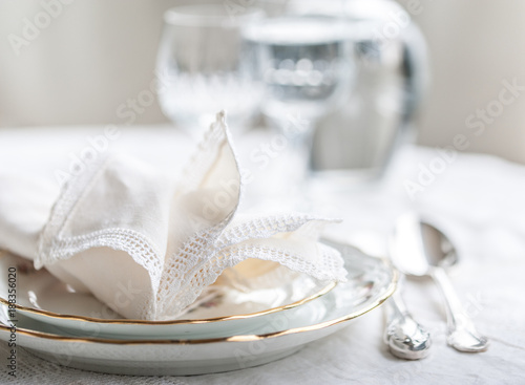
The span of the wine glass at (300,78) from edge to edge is 84 mm.
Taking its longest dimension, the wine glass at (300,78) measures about 162 mm.
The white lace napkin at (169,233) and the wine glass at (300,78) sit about 356 mm from each other.
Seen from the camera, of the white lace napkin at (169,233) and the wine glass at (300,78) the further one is the wine glass.
